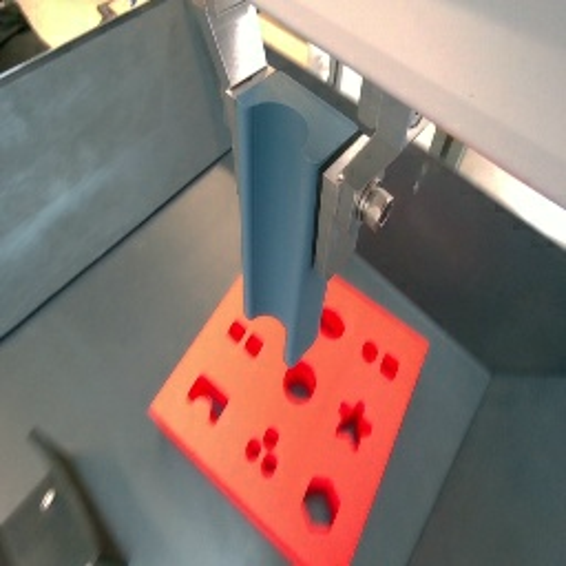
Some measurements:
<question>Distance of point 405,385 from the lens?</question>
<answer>382 mm</answer>
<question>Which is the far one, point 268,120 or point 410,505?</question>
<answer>point 410,505</answer>
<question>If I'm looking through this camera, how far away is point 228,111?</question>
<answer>129 mm</answer>
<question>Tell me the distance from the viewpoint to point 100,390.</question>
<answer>426 mm</answer>
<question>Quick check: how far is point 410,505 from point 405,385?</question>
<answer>98 mm</answer>
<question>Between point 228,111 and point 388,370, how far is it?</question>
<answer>337 mm</answer>
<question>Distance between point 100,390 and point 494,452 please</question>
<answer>460 mm</answer>
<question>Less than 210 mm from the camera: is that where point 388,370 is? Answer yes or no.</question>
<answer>no</answer>
